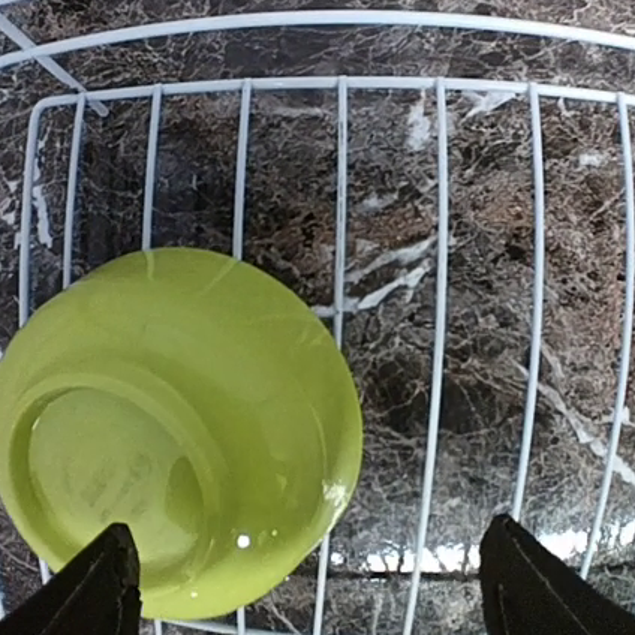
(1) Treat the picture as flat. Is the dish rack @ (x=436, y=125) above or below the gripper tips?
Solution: above
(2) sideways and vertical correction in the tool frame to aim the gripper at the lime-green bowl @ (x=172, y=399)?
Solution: left: 0.029 meters and up: 0.021 meters
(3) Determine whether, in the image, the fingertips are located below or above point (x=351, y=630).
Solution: above
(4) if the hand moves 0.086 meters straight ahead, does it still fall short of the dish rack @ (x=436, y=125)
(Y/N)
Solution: Y
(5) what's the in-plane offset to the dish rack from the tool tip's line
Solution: right: 0.043 meters and up: 0.067 meters
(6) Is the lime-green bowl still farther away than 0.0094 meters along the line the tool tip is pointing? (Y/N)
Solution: Y
